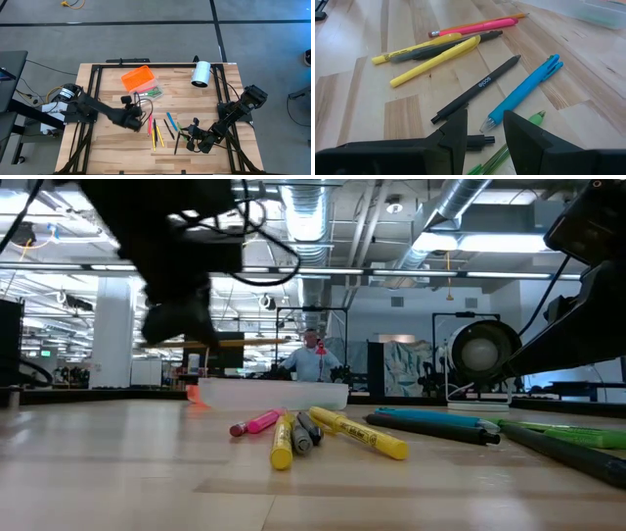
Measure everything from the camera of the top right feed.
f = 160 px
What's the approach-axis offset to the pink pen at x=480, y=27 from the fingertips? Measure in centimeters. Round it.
19 centimeters.
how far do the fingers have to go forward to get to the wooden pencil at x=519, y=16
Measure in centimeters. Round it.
23 centimeters.
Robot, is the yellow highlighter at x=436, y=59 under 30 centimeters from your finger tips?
Yes.
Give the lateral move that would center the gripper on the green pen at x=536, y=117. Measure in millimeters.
Right by 53 millimeters.
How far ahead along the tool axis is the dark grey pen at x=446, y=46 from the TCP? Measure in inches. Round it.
6 inches.
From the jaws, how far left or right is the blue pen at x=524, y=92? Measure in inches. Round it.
Right by 2 inches.
